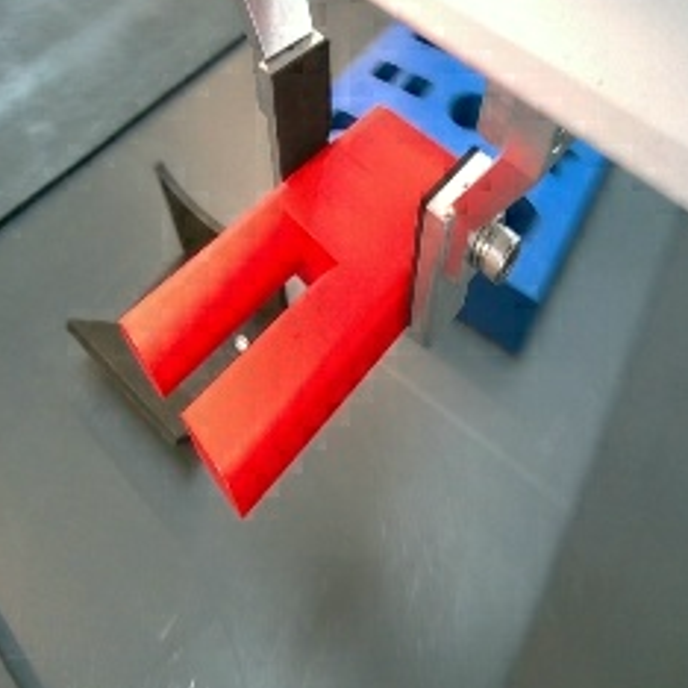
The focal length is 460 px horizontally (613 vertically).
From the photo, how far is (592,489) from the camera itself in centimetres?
27.7

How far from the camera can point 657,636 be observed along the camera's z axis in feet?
0.665

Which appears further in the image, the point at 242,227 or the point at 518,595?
the point at 518,595

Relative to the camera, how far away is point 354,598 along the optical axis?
266mm

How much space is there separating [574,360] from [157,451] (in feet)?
0.982

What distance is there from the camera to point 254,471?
102 mm

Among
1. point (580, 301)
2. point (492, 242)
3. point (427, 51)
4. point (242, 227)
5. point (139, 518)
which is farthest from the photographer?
point (427, 51)

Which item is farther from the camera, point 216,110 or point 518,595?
point 216,110

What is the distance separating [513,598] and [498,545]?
2.3cm

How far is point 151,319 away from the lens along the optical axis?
119 millimetres

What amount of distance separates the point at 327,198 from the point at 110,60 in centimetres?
46.2

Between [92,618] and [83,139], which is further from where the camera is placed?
[83,139]

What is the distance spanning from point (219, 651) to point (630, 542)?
225 mm

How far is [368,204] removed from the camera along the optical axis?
0.429 ft

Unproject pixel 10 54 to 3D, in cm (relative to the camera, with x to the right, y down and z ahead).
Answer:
(-32.0, -20.8, 43.0)

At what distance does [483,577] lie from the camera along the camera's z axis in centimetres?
26.8

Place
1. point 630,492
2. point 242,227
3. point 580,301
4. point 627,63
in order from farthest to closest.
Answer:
point 580,301
point 630,492
point 242,227
point 627,63

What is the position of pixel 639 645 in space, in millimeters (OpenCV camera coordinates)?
(132, 101, 205)

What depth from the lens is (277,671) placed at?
0.251 m

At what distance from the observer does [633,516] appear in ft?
0.810

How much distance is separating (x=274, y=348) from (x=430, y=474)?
0.692ft

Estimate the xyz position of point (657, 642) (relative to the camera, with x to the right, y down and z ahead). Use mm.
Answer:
(137, 98, 201)

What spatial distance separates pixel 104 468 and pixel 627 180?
469 millimetres
